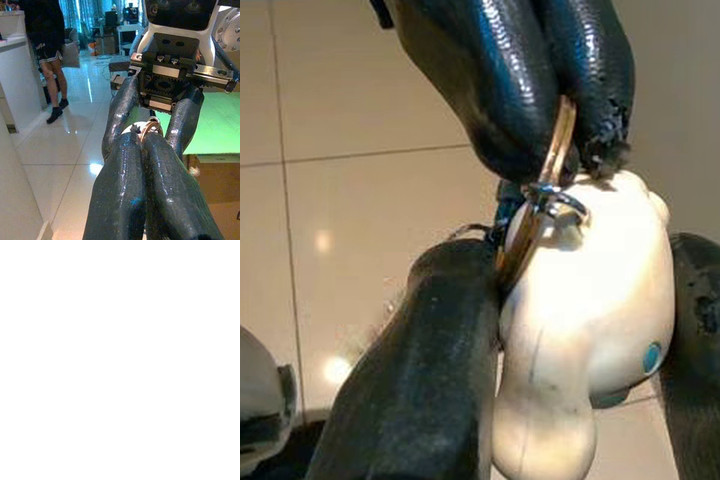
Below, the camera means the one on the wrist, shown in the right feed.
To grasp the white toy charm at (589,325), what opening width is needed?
2.1cm
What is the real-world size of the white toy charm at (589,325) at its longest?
4.3cm
